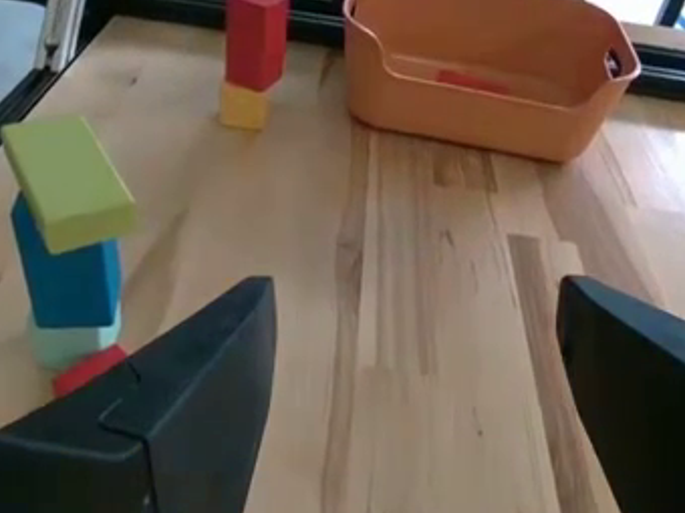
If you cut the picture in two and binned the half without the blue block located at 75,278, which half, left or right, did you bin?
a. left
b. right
b

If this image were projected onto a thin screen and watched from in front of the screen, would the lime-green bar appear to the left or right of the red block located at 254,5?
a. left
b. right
a

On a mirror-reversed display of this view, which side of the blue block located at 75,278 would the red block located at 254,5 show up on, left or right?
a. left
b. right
a

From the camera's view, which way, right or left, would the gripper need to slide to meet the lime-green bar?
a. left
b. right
a

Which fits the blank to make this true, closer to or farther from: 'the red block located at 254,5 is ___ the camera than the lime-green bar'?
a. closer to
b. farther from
b

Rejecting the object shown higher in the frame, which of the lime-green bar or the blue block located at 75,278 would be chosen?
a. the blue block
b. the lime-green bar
a

